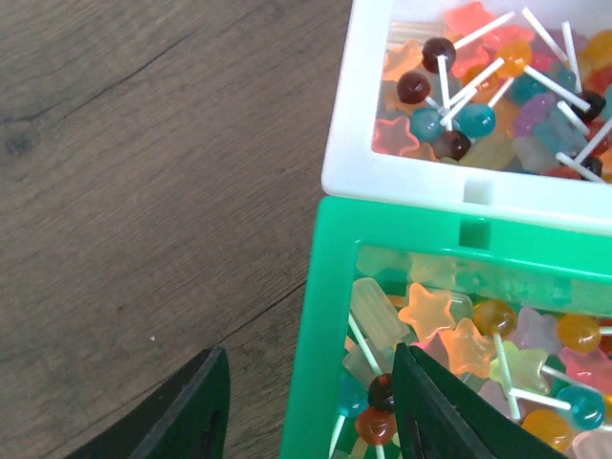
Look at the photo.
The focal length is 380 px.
the table at (x=144, y=191) further from lens than the green bin at (x=330, y=287)
Write 1 for yes and 0 for no.
Answer:
1
Estimate the camera's range to the spot at pixel (x=58, y=172). Roughly is fine. Spell it out.
Answer:
eighteen centimetres
How far off is the spot at pixel (x=366, y=144) from whoever took this picture? Roughly is fine. Spell it out.
Answer:
nine centimetres
How far away does the spot at pixel (x=2, y=202) sit from the point where this was shot? Roughly is fine. Spell it out.
Answer:
eighteen centimetres
Give me the depth of the spot at pixel (x=163, y=319). Roughly is fine. Spell it out.
Answer:
sixteen centimetres
How far back from the lens is the spot at pixel (x=22, y=277)? Roughly is fine. Spell it out.
Answer:
seventeen centimetres
Could you tell me how far apart the table at (x=144, y=191) and the spot at pixel (x=112, y=32) really are? Roughly is fine. Spell it out.
Answer:
nine centimetres
